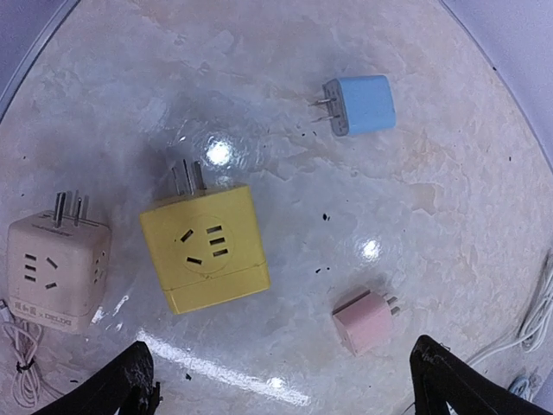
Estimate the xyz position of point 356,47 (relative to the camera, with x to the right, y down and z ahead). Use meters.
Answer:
(0.064, -0.131, 0.221)

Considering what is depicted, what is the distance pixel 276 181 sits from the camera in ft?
0.717

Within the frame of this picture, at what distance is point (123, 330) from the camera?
20.1 cm

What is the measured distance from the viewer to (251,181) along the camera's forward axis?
0.214 metres

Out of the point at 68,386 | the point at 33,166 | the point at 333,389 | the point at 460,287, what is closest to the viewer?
the point at 33,166

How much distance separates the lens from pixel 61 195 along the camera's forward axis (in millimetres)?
161

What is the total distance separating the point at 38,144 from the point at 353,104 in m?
0.225

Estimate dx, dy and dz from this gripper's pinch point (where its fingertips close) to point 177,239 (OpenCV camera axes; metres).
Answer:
(-0.051, -0.035, 0.053)

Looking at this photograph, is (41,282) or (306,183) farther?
(306,183)

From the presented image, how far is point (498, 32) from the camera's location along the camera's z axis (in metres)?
0.244

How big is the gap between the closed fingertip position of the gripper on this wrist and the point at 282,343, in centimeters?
15.8

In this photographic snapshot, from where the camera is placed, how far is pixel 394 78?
23.4cm

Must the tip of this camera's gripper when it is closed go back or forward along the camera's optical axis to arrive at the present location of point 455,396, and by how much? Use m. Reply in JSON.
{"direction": "back", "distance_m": 0.031}

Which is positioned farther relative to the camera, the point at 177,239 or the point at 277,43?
the point at 277,43

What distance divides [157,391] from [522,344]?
1.872 feet

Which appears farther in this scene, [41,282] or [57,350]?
[57,350]

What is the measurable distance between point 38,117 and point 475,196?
0.402 meters

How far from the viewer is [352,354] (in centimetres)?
24.0

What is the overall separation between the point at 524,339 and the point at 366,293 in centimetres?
40.6

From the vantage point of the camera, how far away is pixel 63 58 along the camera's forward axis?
0.534ft

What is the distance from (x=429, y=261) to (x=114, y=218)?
0.278 meters

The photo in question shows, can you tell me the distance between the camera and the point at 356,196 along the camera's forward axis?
0.781 feet

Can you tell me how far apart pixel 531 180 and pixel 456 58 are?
21.0cm

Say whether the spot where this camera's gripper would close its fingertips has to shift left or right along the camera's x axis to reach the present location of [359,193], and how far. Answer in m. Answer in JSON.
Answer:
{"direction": "right", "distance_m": 0.064}

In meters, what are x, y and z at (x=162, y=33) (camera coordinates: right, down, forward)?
(-0.081, -0.123, 0.181)

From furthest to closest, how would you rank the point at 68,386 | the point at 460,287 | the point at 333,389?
1. the point at 460,287
2. the point at 333,389
3. the point at 68,386

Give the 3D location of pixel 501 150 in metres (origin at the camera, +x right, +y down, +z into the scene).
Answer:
(0.262, -0.067, 0.286)
